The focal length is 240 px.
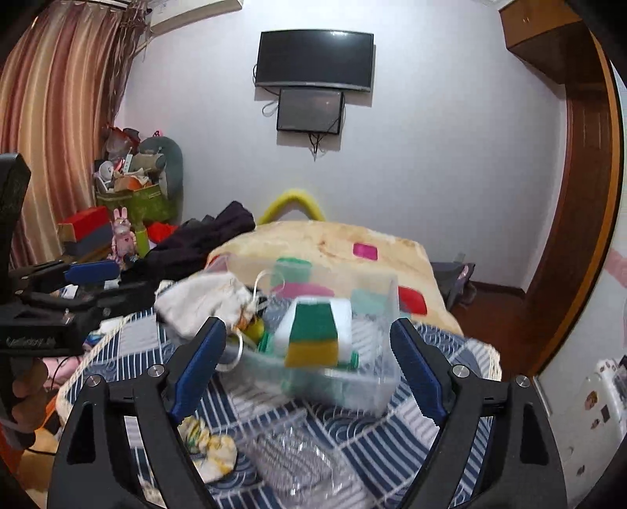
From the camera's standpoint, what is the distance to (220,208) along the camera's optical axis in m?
1.71

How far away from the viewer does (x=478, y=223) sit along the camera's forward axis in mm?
1439

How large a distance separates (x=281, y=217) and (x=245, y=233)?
2.611 feet

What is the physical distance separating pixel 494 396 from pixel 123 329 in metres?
0.44

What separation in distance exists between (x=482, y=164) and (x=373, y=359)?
1.68m

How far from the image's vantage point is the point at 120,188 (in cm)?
120.4

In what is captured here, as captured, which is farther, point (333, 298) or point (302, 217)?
point (302, 217)

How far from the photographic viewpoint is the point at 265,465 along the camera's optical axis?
0.480 feet

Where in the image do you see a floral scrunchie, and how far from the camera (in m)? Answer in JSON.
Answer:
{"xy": [214, 450], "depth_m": 0.157}

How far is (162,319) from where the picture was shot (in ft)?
0.69

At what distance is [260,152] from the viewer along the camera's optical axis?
58.57 inches

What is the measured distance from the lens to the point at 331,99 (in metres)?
1.21

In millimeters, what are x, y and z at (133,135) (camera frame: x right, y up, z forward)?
(-1380, 993, 1360)

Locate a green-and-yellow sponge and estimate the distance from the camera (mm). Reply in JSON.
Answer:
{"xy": [316, 337], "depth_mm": 177}

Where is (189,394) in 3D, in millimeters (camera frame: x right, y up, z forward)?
(-42, -48, 70)

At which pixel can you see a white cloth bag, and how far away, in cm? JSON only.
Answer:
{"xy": [200, 305], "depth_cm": 22.3}

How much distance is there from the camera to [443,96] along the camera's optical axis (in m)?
1.11

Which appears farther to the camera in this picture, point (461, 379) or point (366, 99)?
point (366, 99)

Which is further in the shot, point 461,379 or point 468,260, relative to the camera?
point 468,260

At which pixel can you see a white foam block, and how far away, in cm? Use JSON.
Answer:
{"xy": [345, 325], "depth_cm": 24.6}

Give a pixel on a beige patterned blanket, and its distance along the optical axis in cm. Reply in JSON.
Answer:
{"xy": [333, 243], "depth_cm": 81.2}

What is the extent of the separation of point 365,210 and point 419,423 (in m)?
1.49

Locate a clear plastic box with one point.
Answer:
[376,376]
